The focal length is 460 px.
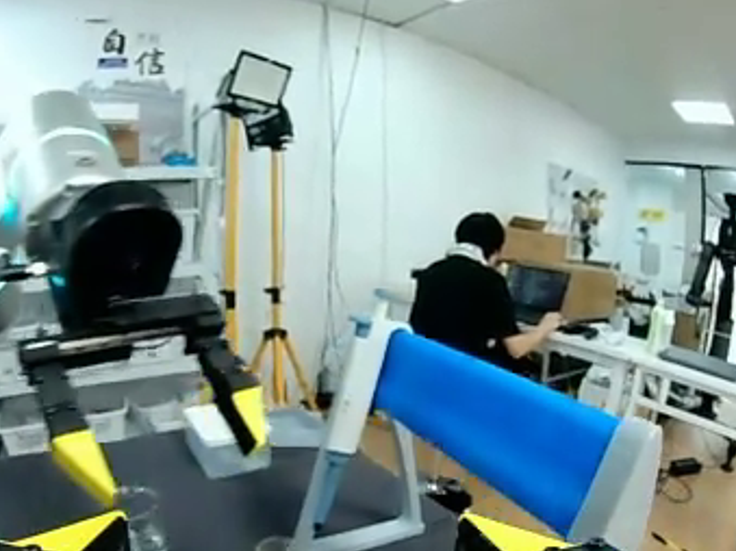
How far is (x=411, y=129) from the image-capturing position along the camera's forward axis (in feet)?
10.328

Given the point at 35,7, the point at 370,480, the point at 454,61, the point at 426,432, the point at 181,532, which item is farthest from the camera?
the point at 454,61

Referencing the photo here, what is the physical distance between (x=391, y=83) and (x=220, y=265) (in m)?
1.931

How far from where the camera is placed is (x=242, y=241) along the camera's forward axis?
8.026ft

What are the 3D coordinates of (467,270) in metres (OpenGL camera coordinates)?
(0.369, 0.028, -1.673)

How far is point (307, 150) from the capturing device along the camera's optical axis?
2.682 metres

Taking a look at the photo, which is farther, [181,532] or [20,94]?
[20,94]

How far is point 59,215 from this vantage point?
0.240m

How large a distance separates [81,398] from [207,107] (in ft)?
5.434

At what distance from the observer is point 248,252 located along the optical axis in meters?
2.476

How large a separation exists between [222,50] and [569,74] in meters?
2.949

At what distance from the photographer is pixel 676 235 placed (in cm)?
481.2

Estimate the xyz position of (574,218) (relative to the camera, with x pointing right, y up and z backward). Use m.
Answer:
(2.176, 0.674, -4.479)

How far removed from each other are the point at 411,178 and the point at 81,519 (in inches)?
117.81

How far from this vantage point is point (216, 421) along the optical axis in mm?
629

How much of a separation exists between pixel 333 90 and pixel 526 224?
2.020m

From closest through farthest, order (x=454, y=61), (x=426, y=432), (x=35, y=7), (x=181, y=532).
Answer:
(x=426, y=432), (x=181, y=532), (x=35, y=7), (x=454, y=61)

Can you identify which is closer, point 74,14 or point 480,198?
point 74,14

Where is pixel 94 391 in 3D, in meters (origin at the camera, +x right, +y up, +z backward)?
(-1.272, -0.509, -1.812)

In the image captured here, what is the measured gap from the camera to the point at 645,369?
1.423 metres

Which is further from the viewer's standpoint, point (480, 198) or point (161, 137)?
point (480, 198)

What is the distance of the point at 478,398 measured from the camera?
284 millimetres

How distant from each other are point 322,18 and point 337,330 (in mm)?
2073
